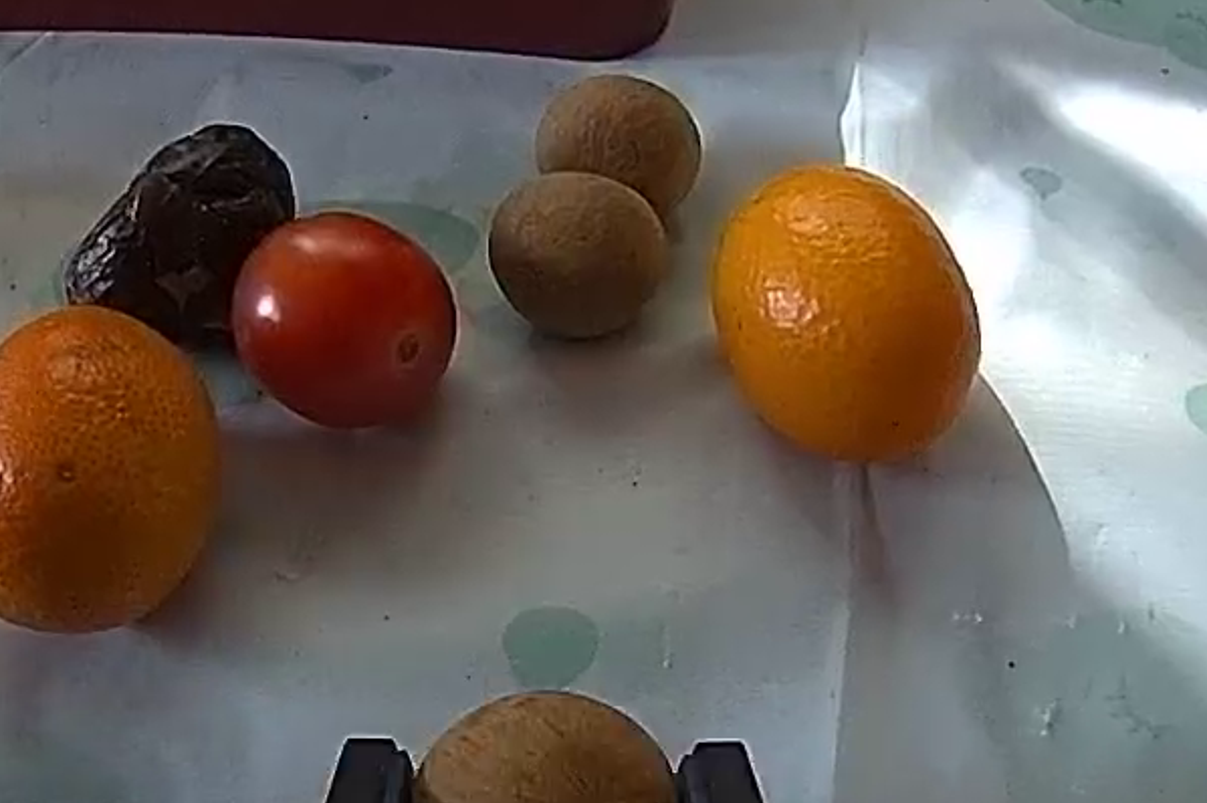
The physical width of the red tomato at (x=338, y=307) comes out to 1.2 in.
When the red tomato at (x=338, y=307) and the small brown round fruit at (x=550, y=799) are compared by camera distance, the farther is the red tomato.
